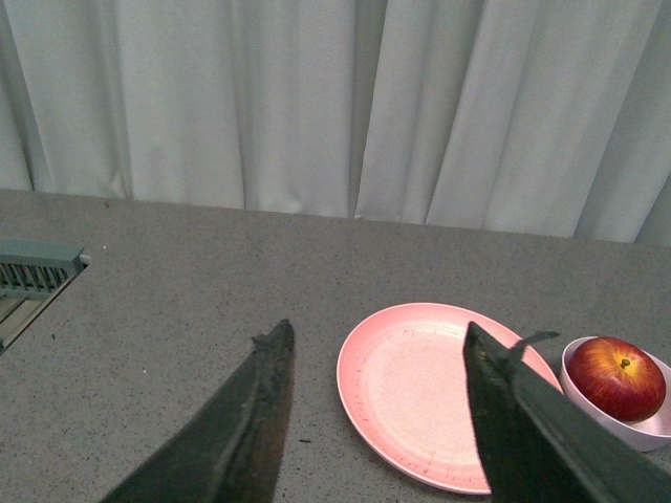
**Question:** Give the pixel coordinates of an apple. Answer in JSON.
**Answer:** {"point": [618, 376]}

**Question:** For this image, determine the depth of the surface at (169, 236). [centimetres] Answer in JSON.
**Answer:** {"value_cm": 67.6}

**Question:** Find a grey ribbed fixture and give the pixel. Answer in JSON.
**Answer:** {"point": [36, 275]}

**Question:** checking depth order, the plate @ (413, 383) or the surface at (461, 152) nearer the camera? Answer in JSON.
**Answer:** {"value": "plate @ (413, 383)"}

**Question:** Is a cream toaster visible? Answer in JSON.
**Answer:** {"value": false}

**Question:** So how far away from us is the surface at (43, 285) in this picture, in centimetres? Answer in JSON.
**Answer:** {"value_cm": 63.2}

